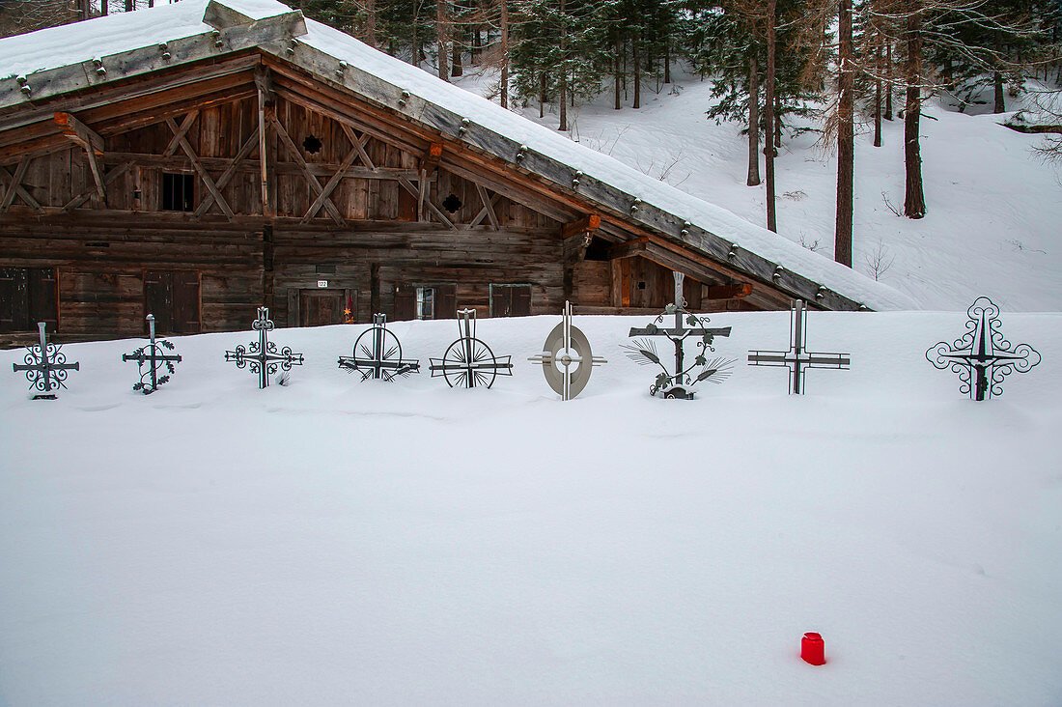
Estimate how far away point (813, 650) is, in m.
2.436
